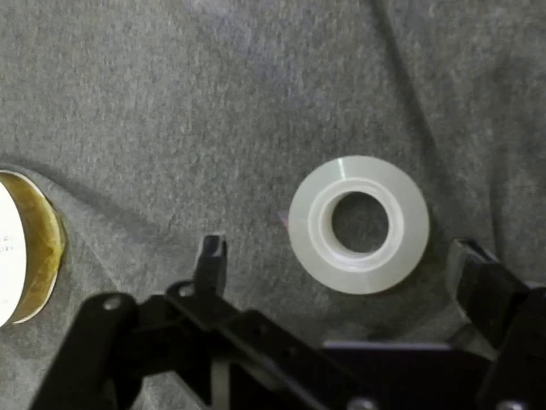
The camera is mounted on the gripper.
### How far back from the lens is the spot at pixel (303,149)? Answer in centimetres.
19.3

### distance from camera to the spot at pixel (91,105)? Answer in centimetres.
24.1

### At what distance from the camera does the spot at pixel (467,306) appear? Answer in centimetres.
14.9

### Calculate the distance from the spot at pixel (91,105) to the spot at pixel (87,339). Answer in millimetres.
183

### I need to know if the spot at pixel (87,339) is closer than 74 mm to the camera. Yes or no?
No

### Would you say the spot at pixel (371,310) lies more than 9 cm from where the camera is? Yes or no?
Yes

